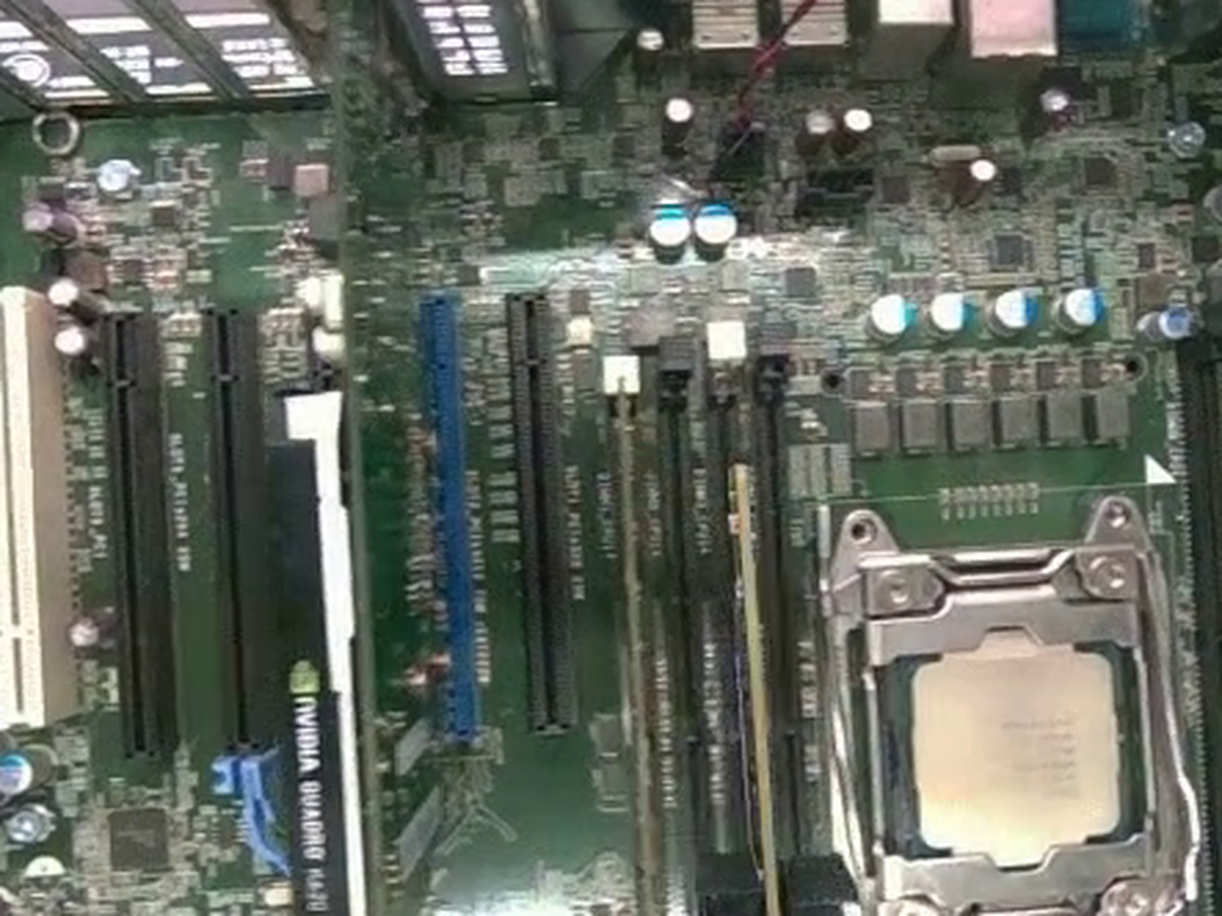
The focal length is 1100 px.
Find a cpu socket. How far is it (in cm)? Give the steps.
Position in the image: (1016, 798)
Edges: (827, 749), (1183, 730)
Span in the image = sqrt((1183 - 827)**2 + (749 - 730)**2) = 357 px
Physical span ~ 7.7 cm
Distance from the camera = focal length * physical span / span in the image = 1100 * 7.7 / 357 = 23.7 cm
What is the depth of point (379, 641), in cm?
16.3
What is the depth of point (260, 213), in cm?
22.8
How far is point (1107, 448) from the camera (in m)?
0.24
